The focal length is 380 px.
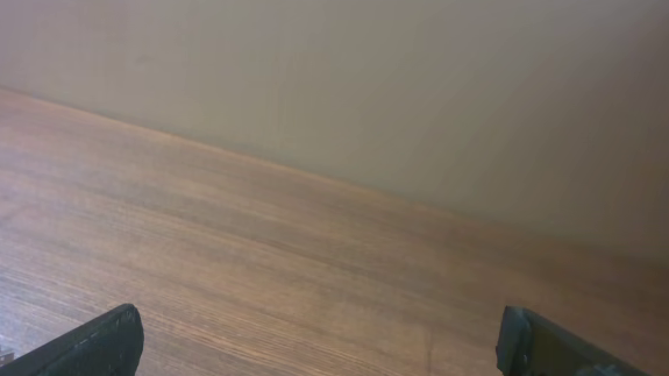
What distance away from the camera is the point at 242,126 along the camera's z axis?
0.651 meters

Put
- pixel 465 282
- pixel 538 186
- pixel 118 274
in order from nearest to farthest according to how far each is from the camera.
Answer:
pixel 118 274 < pixel 465 282 < pixel 538 186

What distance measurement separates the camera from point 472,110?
0.577 meters

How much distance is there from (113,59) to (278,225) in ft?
1.454

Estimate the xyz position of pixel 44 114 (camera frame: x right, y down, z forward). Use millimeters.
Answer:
(-495, -125, 627)

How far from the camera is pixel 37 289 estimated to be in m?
0.310

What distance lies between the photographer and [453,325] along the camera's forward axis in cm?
38.2

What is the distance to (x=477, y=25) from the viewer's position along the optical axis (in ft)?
1.741

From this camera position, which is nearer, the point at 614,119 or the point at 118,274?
the point at 118,274

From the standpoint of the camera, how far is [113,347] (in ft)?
0.263

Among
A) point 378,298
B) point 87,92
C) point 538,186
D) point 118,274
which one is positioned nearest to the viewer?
point 118,274

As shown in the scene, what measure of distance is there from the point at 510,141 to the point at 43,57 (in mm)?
813

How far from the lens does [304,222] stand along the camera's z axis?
1.634 feet

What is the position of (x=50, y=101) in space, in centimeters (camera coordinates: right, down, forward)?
(-52.9, -16.0, 68.5)

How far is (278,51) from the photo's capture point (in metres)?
0.591

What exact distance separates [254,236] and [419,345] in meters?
0.216

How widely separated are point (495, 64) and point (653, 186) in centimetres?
30.6

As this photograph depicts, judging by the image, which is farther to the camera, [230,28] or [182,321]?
[230,28]

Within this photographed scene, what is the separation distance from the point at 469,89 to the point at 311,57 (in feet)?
0.805

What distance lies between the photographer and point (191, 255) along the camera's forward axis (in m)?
0.390

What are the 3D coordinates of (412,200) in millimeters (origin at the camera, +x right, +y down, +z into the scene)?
(129, 21, 631)

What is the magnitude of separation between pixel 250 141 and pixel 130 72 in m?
0.240
